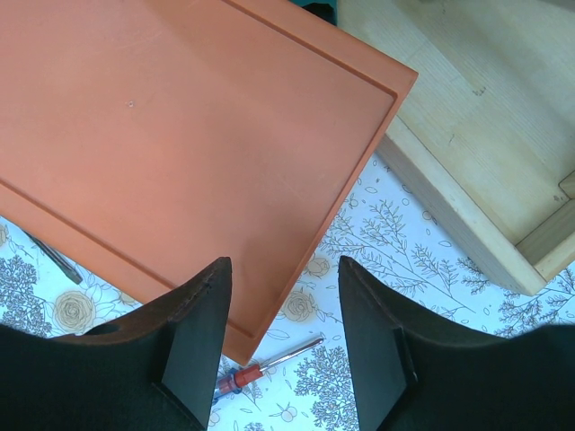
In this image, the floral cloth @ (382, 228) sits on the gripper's right.
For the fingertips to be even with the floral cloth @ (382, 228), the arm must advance 4.5 in.
